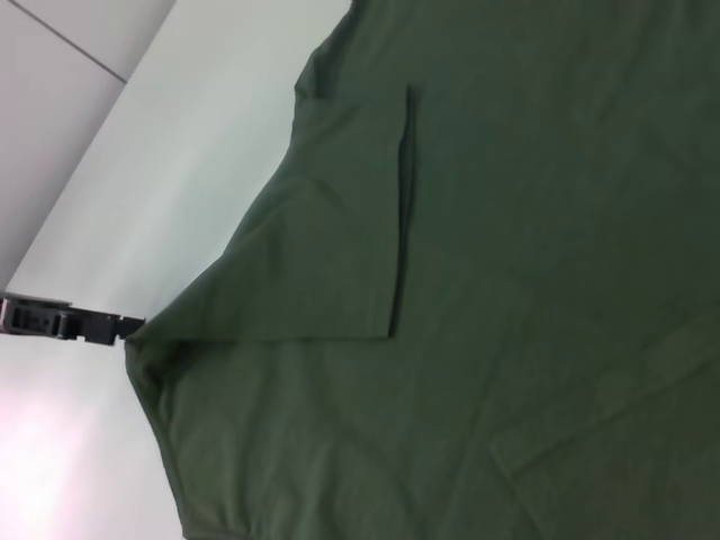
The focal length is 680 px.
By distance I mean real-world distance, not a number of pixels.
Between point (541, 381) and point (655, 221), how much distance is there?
0.310 ft

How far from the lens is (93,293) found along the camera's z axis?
0.66 meters

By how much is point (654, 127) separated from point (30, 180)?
0.72 m

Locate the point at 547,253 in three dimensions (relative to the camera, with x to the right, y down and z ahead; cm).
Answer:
(9.5, -1.0, 35.9)

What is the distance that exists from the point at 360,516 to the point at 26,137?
64.6 cm

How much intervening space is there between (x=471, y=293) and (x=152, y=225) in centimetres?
37.7

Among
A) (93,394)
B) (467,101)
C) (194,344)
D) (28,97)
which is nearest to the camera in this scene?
(467,101)

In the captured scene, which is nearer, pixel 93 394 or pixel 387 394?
pixel 387 394

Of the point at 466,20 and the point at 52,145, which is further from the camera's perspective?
the point at 52,145

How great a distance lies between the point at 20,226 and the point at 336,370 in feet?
1.90

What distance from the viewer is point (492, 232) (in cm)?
38.7

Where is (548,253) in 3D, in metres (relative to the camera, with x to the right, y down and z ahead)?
(0.095, -0.010, 0.358)

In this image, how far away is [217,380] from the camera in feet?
1.58

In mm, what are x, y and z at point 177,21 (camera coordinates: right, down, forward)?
(-219, -290, 797)

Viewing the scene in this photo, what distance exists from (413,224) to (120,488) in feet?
0.98

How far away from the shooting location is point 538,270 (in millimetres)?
359

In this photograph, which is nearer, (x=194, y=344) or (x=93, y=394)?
(x=194, y=344)

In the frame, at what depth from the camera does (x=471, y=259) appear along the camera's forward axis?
1.273 ft

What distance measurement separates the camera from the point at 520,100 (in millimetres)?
413

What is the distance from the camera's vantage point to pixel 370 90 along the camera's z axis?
0.50 metres

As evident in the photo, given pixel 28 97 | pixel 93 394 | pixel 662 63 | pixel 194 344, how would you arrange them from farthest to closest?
pixel 28 97 > pixel 93 394 > pixel 194 344 > pixel 662 63

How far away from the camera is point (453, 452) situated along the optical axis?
13.65 inches

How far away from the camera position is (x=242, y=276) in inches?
19.48
